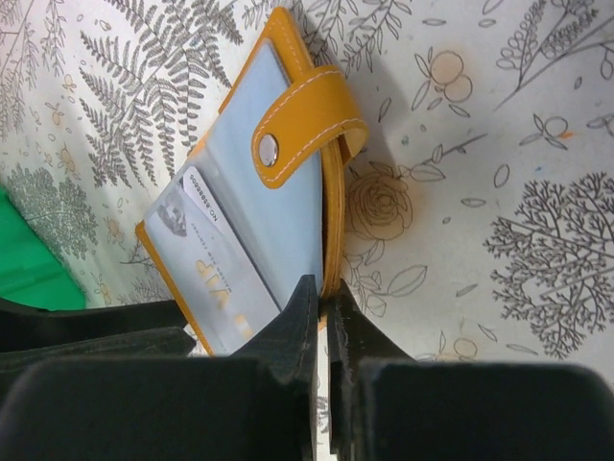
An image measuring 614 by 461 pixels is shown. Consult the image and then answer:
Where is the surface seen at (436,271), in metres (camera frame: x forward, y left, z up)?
(0.148, -0.047, -0.015)

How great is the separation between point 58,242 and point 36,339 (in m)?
0.124

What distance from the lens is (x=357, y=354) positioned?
0.080m

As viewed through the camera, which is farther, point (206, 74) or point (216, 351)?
point (216, 351)

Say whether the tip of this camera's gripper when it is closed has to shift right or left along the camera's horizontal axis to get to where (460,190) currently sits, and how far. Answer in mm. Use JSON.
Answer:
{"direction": "right", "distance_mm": 44}

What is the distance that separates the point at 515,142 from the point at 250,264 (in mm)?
114

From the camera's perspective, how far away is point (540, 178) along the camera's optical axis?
11.9 cm

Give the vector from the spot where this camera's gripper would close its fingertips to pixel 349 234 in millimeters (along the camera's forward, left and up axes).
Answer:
(16, -11, 18)

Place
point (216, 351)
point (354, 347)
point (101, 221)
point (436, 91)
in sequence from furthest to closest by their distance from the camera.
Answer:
point (101, 221), point (216, 351), point (436, 91), point (354, 347)

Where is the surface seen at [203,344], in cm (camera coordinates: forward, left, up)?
(22.8, 5.6, -6.2)

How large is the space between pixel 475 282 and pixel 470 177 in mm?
37

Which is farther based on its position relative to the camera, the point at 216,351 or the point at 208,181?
the point at 216,351

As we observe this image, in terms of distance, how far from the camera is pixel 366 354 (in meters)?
0.080

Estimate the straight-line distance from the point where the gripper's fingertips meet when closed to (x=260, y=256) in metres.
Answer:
0.039

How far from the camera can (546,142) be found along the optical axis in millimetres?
116

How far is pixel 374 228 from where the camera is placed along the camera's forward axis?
158 mm

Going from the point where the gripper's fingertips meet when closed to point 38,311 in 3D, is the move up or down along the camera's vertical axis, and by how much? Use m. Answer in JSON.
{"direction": "down", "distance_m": 0.025}

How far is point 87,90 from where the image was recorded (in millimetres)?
245

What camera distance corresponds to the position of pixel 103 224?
0.916 ft

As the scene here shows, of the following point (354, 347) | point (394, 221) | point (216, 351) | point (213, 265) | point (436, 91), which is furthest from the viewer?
point (216, 351)

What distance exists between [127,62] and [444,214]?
178mm

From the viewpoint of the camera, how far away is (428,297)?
0.153 metres

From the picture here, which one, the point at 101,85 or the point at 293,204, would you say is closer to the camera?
the point at 293,204

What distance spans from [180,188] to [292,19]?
0.096 m

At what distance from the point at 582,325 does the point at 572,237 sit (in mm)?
28

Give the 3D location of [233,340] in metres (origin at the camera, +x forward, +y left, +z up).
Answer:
(0.210, 0.037, -0.055)

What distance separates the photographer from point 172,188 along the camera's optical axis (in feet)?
0.683
